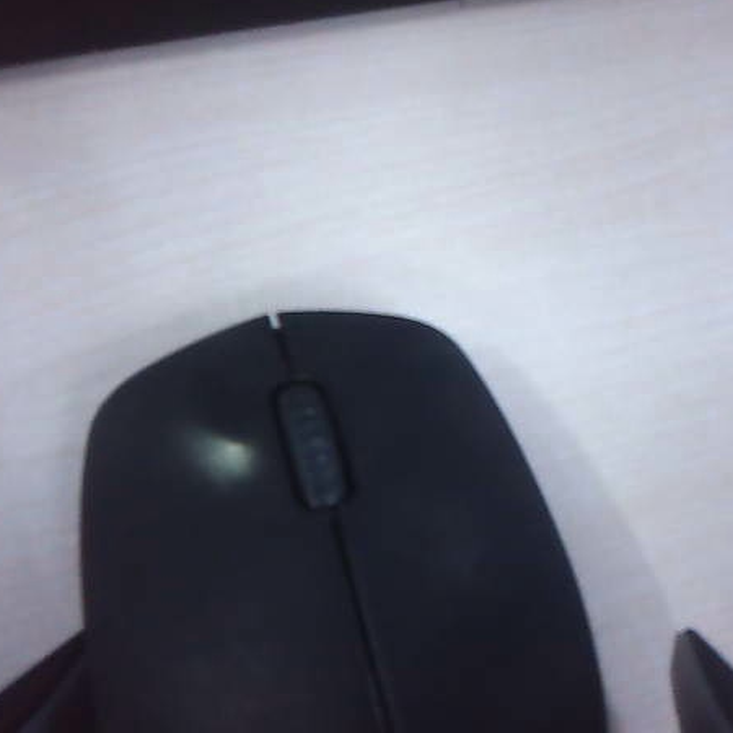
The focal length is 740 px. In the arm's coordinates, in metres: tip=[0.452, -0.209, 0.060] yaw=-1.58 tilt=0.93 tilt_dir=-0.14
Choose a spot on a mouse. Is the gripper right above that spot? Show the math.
Mouse: pixel (334, 556)
Where the gripper would land: (387, 640)
Gap right in the picture ≈ -0.008 m
Gap up in the picture ≈ 0.010 m
Picture right, in the arm's axes = (cos(yaw), sin(yaw)) = (cos(-1.58), sin(-1.58)) = (-0.009, -1.000)
Picture up, in the arm's axes = (-sin(yaw), cos(yaw)) = (1.000, -0.009)
Move = gap right × picture right + gap up × picture up = -0.008 × (-0.009, -1.000) + 0.010 × (1.000, -0.009) = (0.010, 0.008) m
New position = tip + move = (0.452, -0.209) + (0.010, 0.008) = (0.462, -0.201) m
Length of the move = √(0.010² + 0.008²) = 0.013 m
Lined up (within 0.02 m)? 0.013 < 0.02, so yes
